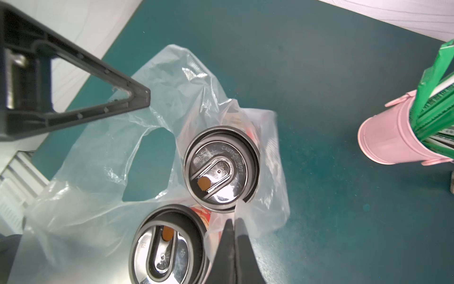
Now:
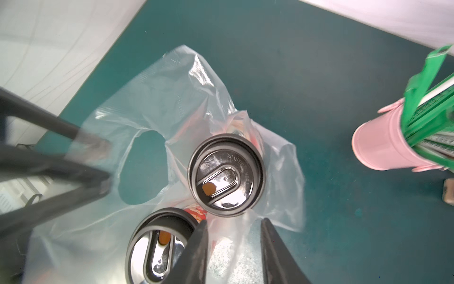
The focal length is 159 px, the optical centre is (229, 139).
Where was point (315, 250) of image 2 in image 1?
[324, 247]
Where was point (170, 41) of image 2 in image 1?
[169, 41]
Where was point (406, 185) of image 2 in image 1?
[414, 178]
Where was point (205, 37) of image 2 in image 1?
[205, 35]
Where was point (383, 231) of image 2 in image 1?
[392, 226]
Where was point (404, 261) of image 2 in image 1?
[414, 255]
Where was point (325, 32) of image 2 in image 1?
[327, 27]
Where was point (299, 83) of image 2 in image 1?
[302, 79]
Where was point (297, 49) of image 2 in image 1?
[299, 44]
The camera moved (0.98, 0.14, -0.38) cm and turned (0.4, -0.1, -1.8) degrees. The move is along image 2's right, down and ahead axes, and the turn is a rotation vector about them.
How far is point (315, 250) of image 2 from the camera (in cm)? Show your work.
Match in image 1: (324, 247)
Lens distortion: small, but non-square pixels can throw off triangulation
Depth by eye ≈ 30.0 cm
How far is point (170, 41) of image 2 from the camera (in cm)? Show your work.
Match in image 1: (169, 41)
Lens distortion: small, but non-square pixels can throw off triangulation
Depth by eye ≈ 45.4 cm
